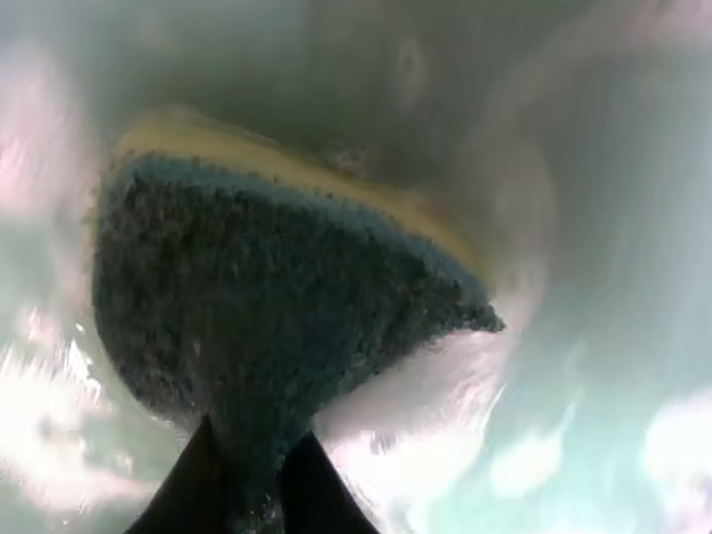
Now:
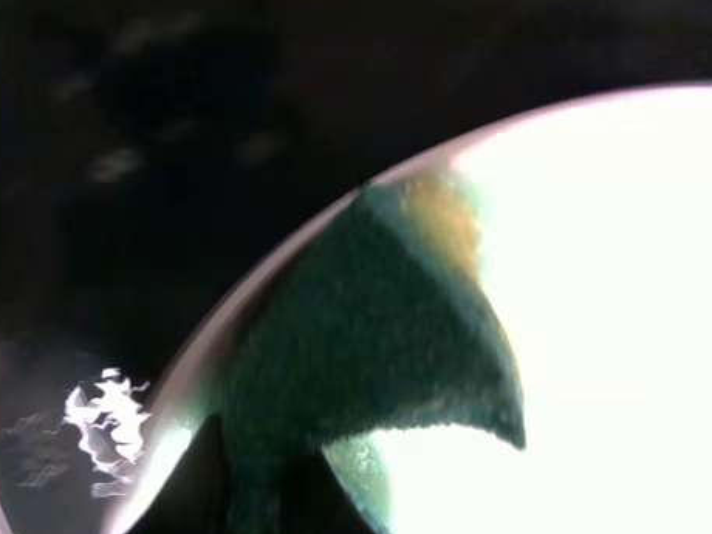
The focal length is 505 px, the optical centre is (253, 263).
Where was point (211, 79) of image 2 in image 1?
out of view
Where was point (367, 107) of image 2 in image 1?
out of view
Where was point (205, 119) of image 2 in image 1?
out of view
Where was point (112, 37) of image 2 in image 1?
out of view
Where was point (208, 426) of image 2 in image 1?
on the gripper
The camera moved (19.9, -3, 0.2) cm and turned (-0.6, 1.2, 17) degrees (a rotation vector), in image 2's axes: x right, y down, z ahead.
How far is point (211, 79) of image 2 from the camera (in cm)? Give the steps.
Match in image 1: out of view, so can't triangulate
Depth by eye ≈ 8.4 cm
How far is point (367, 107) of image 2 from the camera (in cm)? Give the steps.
Match in image 1: out of view, so can't triangulate
Depth by eye ≈ 8.7 cm
